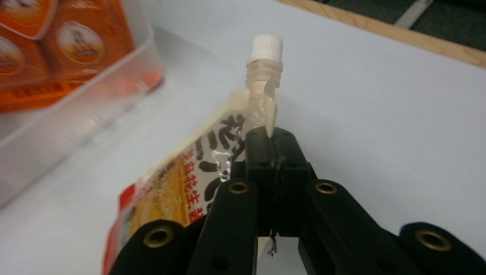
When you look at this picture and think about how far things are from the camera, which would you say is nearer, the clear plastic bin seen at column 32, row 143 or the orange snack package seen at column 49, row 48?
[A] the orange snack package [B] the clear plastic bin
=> [B] the clear plastic bin
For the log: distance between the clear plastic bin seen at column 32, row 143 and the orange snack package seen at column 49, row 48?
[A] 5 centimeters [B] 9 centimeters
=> [B] 9 centimeters
